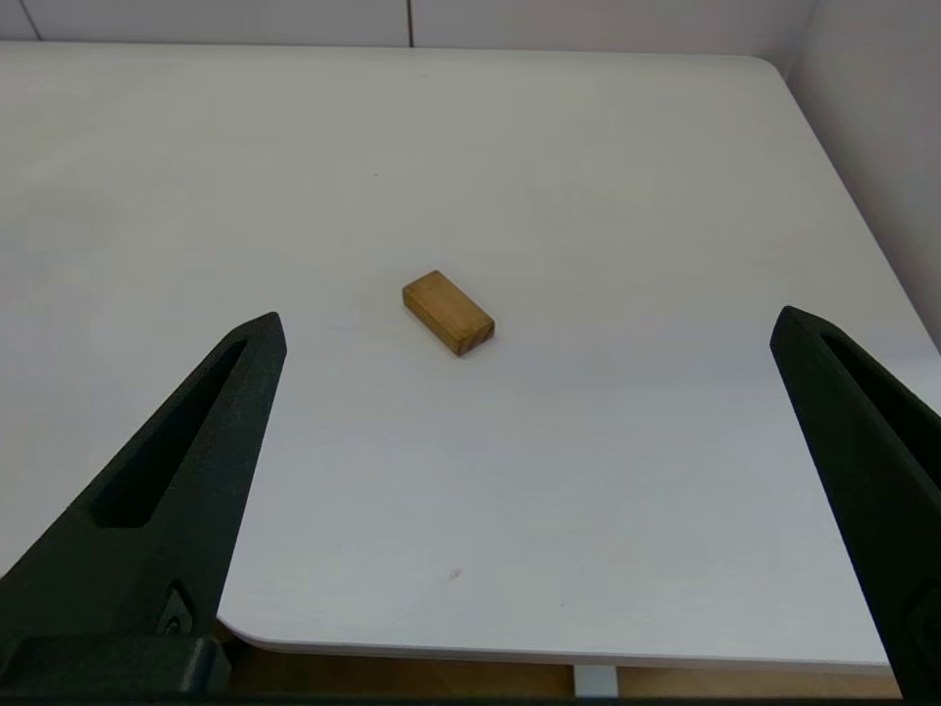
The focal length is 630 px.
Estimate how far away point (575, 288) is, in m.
0.435
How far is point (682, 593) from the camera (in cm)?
29.5
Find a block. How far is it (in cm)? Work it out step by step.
Pixel: (438, 302)
Opposite edges: (430, 329), (465, 294)
Span in the image = √((465 − 430)² + (329 − 294)²) = 49 px
True span ≈ 3.2 cm
Depth = focal length × true span / span in the image = 630 × 3.2 / 49 = 41.1 cm
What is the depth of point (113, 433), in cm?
35.2
